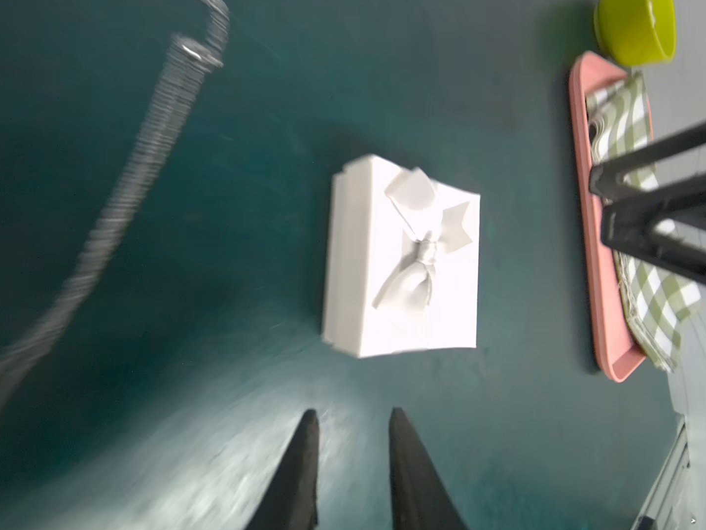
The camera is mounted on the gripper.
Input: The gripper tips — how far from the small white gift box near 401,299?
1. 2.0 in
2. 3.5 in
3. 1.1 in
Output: 1
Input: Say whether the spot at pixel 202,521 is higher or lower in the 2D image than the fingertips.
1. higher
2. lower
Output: 2
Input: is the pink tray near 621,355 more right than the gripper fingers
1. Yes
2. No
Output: 1
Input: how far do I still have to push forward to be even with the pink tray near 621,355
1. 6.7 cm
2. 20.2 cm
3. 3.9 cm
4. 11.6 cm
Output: 2
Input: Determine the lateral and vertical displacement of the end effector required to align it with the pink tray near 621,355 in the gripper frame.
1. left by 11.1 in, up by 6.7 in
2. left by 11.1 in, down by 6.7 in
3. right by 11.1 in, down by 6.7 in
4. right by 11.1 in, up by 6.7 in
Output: 3
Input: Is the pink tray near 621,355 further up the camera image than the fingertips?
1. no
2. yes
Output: 2
